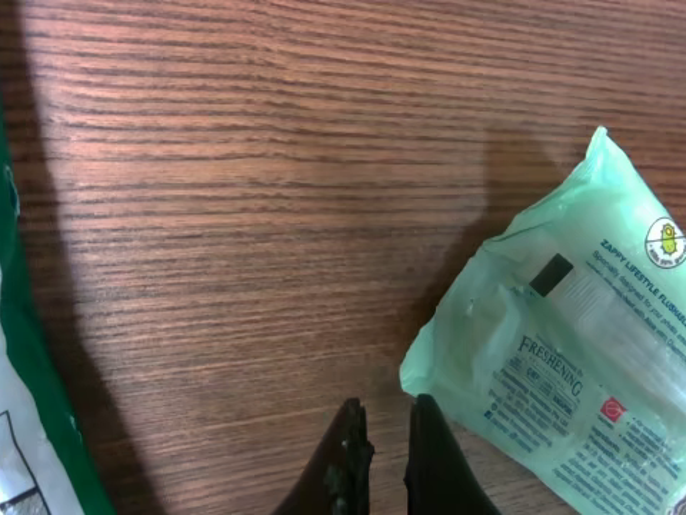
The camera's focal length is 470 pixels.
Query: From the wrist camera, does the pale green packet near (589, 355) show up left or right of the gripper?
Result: right
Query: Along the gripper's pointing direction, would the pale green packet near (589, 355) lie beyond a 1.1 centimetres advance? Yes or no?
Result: yes
